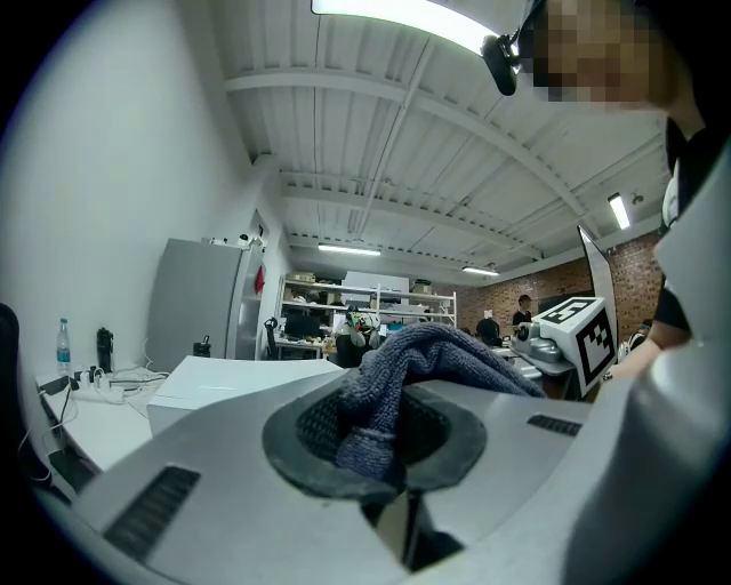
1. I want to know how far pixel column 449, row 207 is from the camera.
239 centimetres
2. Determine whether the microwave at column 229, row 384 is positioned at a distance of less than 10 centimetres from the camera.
no
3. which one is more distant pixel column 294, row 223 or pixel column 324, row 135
pixel column 294, row 223
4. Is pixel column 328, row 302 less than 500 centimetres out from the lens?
yes
